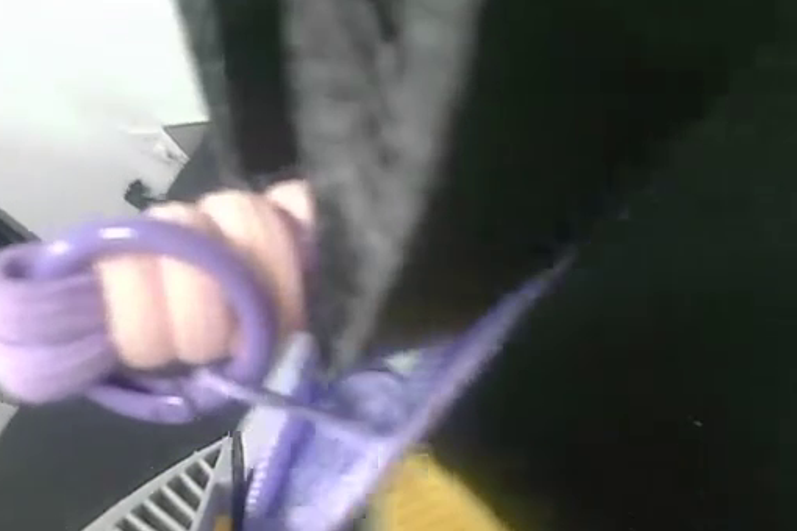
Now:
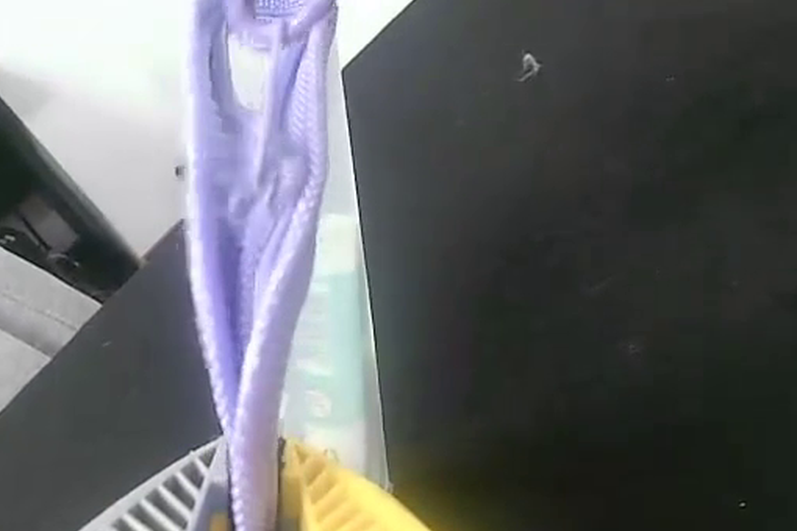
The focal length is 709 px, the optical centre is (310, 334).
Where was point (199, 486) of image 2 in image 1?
on the gripper
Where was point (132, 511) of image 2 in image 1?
on the gripper
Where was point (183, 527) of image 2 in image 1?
on the gripper
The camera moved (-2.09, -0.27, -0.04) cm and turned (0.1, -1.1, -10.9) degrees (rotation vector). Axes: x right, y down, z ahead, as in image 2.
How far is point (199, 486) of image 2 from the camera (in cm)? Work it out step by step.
Same point in image 1: it moves with the camera, so can't triangulate
Depth ≈ 11.9 cm
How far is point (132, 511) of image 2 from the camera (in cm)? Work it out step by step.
Same point in image 1: it moves with the camera, so can't triangulate
Depth ≈ 10.8 cm
